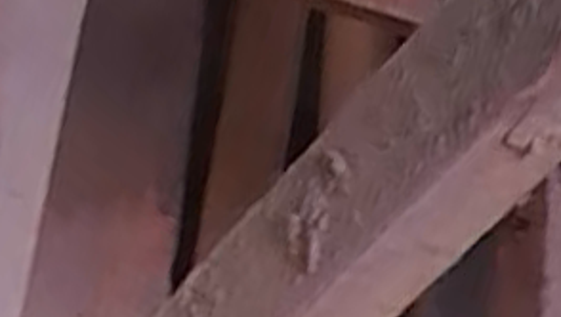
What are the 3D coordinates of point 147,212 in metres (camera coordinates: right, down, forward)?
(-0.129, 0.053, 1.180)

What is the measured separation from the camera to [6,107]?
0.522m

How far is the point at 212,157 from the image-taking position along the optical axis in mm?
1163

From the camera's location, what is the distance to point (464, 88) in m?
0.369

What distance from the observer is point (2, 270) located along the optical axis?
1.705 feet

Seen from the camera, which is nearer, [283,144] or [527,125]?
[527,125]

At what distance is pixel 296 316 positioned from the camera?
40.3 cm

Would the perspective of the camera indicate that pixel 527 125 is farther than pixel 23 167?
No

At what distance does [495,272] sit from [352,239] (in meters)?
0.313

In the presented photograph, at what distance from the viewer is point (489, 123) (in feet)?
1.185

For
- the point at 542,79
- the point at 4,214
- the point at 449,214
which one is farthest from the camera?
the point at 4,214

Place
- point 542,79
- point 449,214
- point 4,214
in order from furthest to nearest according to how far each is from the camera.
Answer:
point 4,214 > point 449,214 > point 542,79

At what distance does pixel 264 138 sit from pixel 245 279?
720 mm

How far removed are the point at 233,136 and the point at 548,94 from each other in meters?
0.808

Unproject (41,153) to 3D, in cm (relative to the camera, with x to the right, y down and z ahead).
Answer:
(-10.3, -0.2, 52.1)

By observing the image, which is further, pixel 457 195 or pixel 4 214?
pixel 4 214

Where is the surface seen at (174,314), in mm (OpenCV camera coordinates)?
(-40, 58, 456)

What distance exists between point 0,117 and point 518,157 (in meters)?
0.244

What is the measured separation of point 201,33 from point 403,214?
776mm

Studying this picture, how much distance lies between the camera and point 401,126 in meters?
0.389

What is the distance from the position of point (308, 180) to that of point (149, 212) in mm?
781

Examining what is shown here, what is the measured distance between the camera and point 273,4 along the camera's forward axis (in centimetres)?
106.1

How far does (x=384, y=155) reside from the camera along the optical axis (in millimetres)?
393
